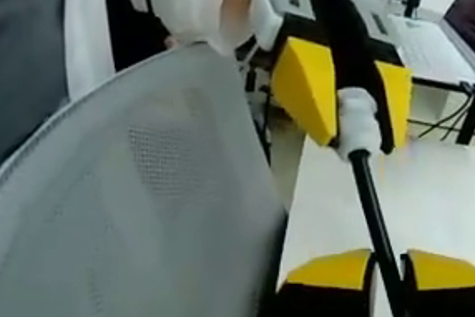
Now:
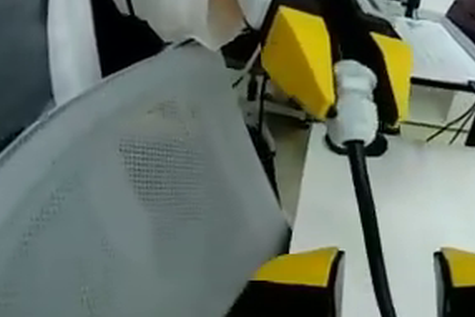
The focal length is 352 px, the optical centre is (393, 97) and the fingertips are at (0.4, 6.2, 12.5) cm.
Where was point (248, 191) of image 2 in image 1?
[249, 182]
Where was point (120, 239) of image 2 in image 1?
[131, 225]
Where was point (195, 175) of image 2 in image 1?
[200, 166]
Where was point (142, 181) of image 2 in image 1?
[151, 173]
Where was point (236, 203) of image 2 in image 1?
[238, 193]
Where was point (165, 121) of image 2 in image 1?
[174, 114]
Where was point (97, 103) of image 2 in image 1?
[111, 99]
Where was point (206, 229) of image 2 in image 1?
[210, 219]
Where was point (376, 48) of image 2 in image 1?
[378, 77]
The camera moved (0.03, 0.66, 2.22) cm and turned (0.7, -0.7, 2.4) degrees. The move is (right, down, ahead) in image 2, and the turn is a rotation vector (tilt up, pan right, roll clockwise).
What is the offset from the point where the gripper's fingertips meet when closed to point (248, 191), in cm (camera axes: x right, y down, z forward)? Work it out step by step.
Same point in image 1: (249, 182)
Lens distortion: too large to triangulate
Depth by eye ~ 33.7 cm
Right of the camera ~ -15.2 cm
Down from the camera ~ 9.8 cm
Offset = (right, down, depth) - fingertips = (-15.2, 9.8, 33.7) - (0.4, 6.2, 12.5) = (-15.6, 3.6, 21.2) cm
Between the fingers? no
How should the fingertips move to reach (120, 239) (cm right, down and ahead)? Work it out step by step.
Same point in image 1: (131, 225)
Lens distortion: too large to triangulate
Depth by eye ~ 16.3 cm
Right of the camera ~ -17.8 cm
Down from the camera ~ 9.3 cm
Offset = (right, down, depth) - fingertips = (-17.8, 9.3, 16.3) - (0.4, 6.2, 12.5) = (-18.2, 3.1, 3.8) cm
Between the fingers? no
